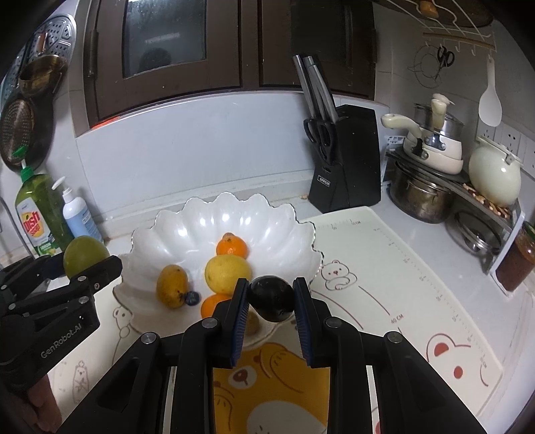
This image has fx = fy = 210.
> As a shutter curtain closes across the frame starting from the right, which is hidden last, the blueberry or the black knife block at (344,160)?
the blueberry
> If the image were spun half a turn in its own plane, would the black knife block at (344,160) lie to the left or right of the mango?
left
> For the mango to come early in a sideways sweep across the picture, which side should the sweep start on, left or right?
left
